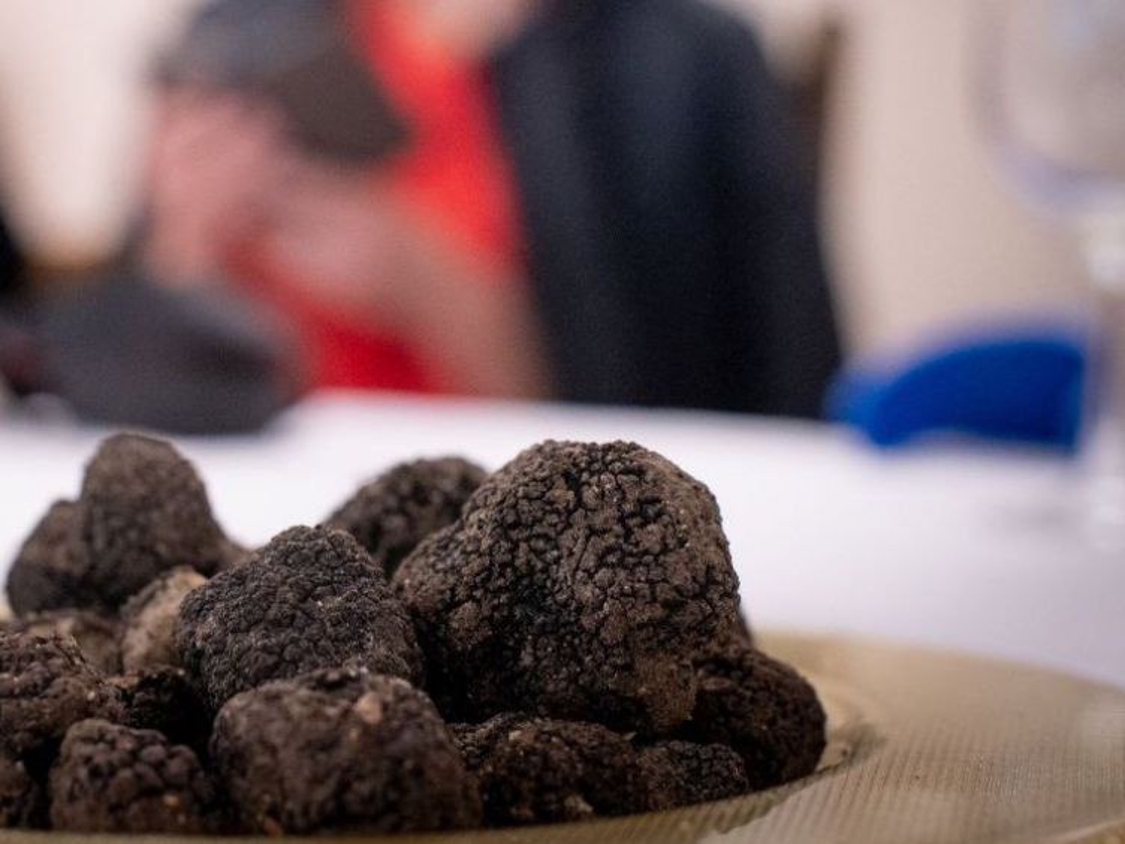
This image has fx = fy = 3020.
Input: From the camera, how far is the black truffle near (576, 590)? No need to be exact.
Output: roughly 19in
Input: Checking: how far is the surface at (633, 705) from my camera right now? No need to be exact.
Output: roughly 20in
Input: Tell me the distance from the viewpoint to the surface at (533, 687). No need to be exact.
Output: roughly 20in
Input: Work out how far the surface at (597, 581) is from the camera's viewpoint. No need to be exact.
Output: roughly 19in
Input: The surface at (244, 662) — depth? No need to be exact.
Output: roughly 19in
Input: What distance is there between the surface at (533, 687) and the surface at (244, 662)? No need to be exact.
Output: roughly 2in
